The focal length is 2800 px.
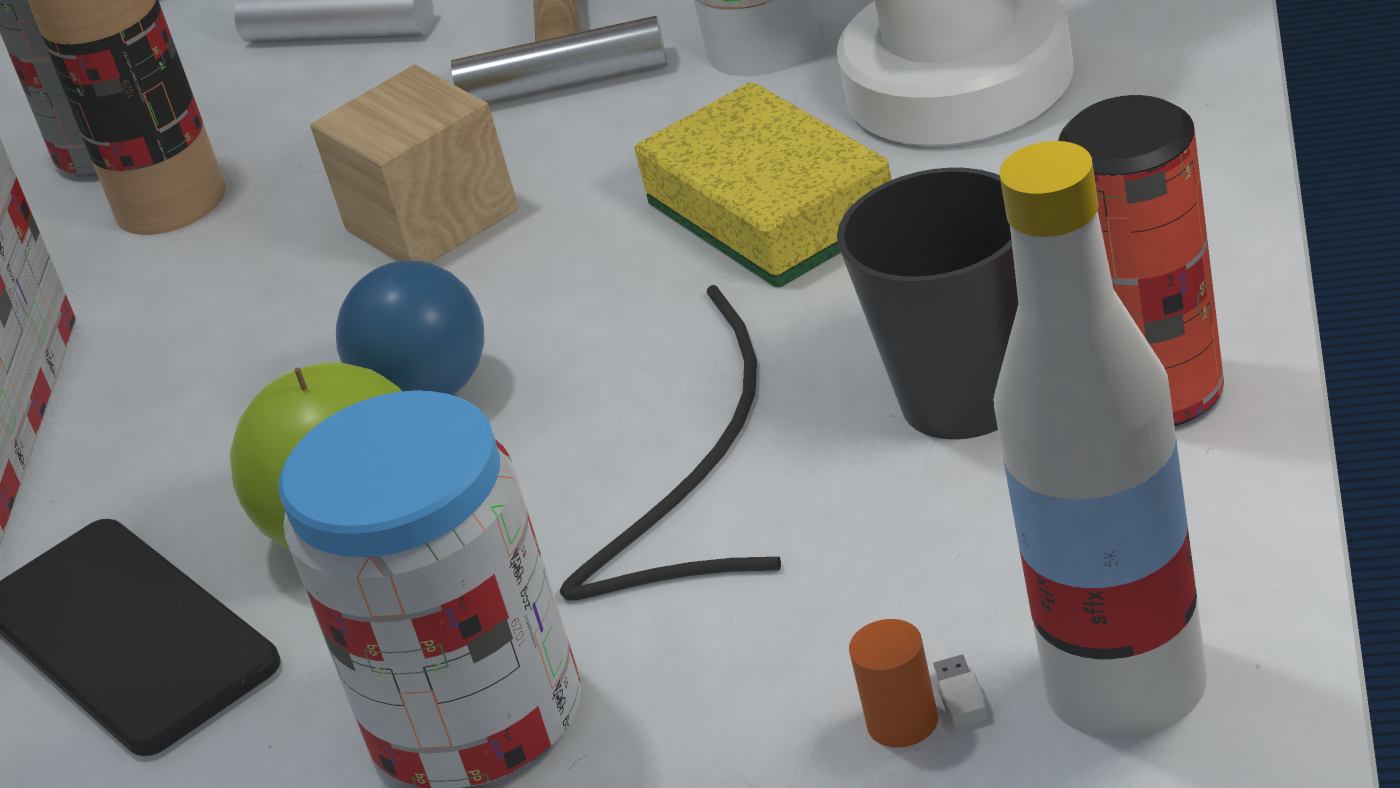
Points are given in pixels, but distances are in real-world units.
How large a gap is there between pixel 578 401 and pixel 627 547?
10.9 cm

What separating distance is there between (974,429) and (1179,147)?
0.524 feet

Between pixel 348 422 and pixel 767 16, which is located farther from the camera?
pixel 767 16

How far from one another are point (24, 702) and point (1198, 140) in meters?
0.590

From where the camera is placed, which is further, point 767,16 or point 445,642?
point 767,16

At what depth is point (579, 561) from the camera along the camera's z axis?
116.1cm

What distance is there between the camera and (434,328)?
48.35 inches

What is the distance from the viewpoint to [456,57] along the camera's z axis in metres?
1.521

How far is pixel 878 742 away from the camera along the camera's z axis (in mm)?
1042

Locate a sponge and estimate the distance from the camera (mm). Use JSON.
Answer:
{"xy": [759, 180], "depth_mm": 1298}

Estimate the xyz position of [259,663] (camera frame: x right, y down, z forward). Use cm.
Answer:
(-17.9, 11.0, 113.8)

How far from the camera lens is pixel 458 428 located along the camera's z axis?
1023mm

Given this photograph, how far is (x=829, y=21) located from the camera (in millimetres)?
1469

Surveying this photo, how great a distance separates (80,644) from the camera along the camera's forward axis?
1.172 metres

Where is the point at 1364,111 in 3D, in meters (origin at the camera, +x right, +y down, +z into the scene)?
(0.706, -0.300, 2.971)

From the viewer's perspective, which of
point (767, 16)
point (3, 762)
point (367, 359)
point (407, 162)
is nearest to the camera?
point (3, 762)

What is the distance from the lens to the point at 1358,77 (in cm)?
302.4

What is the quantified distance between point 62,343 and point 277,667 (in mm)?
295
